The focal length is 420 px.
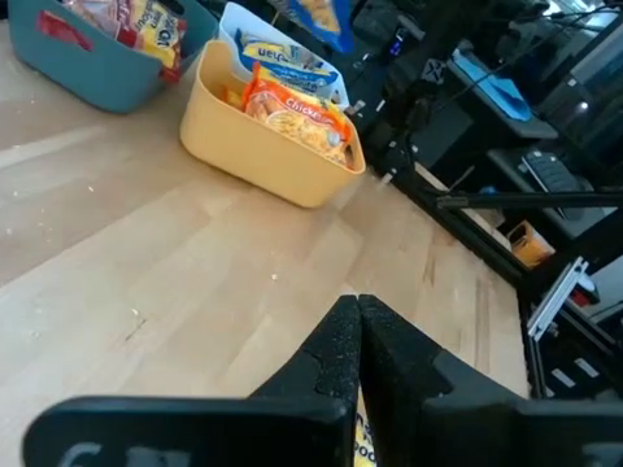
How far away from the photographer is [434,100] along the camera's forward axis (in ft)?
2.157

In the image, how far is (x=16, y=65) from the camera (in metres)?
0.391

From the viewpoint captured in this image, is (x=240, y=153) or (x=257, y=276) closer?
(x=257, y=276)

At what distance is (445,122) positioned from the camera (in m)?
1.117

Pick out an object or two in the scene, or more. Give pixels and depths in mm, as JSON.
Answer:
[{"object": "yellow bin", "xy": [273, 155], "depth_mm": 448}]

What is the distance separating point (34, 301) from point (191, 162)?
0.727 feet

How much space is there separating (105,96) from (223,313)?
0.241 m

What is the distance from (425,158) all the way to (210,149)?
0.859 meters

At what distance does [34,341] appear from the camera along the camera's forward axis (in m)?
0.249

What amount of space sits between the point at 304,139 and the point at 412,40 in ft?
2.814

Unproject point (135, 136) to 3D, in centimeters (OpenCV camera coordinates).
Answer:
(-17.7, -9.7, 42.3)

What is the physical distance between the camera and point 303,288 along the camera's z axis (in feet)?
1.369

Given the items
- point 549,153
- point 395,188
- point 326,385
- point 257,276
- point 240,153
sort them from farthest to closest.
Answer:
point 549,153, point 395,188, point 240,153, point 257,276, point 326,385

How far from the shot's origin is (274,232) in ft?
1.479

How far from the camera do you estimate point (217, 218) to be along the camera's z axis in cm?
41.3

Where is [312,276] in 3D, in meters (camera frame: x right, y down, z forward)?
(0.001, 0.045, 0.438)

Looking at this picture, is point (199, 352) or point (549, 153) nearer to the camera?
point (199, 352)

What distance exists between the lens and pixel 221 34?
20.11 inches
